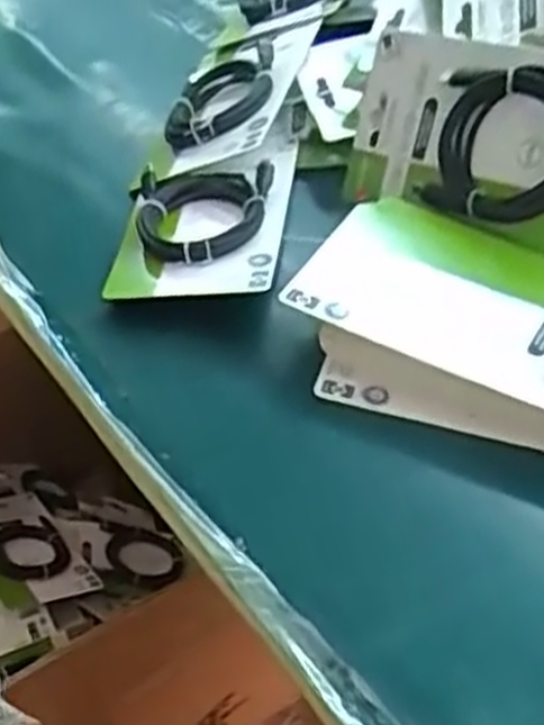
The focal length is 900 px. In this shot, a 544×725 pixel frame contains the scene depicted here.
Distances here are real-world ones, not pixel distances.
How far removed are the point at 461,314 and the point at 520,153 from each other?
0.352ft

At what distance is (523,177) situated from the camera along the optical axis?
0.56m

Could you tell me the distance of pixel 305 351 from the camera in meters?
0.52

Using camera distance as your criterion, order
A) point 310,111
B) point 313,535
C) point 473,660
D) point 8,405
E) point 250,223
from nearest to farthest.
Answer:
point 473,660 < point 313,535 < point 250,223 < point 310,111 < point 8,405

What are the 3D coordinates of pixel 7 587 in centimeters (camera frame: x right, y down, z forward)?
(-24.9, 20.9, 80.5)

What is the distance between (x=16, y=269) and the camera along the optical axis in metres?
0.57

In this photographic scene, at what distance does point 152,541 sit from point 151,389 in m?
0.44

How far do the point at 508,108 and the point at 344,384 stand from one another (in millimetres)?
182

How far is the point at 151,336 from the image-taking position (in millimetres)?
537

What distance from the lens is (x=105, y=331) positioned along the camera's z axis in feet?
1.78

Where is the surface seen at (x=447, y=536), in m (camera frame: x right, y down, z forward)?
(0.087, 0.087, 0.453)

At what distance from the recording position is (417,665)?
399 mm

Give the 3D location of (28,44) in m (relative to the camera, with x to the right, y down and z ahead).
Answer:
(-0.196, -0.249, 0.753)

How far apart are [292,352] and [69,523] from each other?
493mm

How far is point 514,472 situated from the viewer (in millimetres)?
486

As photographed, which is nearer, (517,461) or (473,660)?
(473,660)

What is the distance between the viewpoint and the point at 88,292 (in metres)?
0.56

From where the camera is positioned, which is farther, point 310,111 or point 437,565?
point 310,111

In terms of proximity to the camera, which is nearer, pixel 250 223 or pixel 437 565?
pixel 437 565

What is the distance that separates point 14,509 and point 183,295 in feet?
1.54

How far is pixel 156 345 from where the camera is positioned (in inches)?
20.96

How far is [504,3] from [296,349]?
253mm

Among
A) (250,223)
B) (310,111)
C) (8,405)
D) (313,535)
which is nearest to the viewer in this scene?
(313,535)
